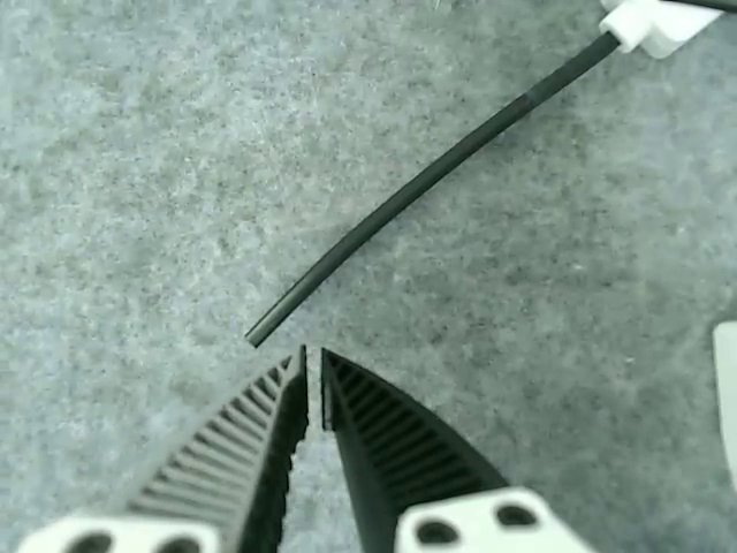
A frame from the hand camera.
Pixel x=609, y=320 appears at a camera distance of 14.8 cm.
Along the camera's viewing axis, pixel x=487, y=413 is 14.8 cm out.
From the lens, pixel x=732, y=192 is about 14.9 cm away.
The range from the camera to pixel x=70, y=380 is 15.2 cm.
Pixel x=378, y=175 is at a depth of 15.2 cm.
